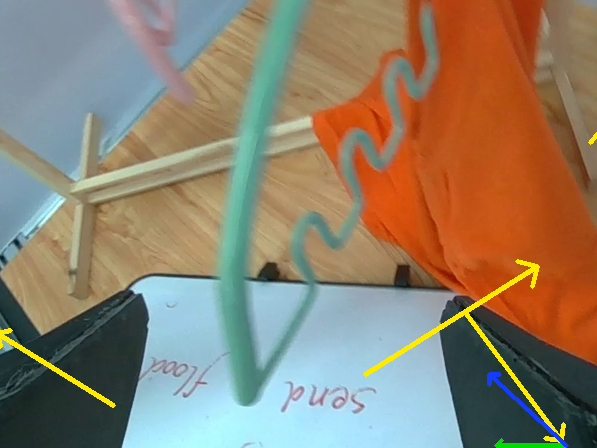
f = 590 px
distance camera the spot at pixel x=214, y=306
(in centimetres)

60.5 cm.

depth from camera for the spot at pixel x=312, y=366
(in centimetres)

49.6 cm.

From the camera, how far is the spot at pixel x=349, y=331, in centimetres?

52.9 cm.

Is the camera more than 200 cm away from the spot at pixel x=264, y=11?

No.

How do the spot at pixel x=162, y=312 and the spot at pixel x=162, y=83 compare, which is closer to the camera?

The spot at pixel x=162, y=312.

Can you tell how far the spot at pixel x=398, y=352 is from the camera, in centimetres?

49.3 cm.

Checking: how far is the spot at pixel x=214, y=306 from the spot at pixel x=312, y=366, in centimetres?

15.1 cm.

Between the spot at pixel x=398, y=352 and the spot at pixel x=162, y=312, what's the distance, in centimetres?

25.4 cm.

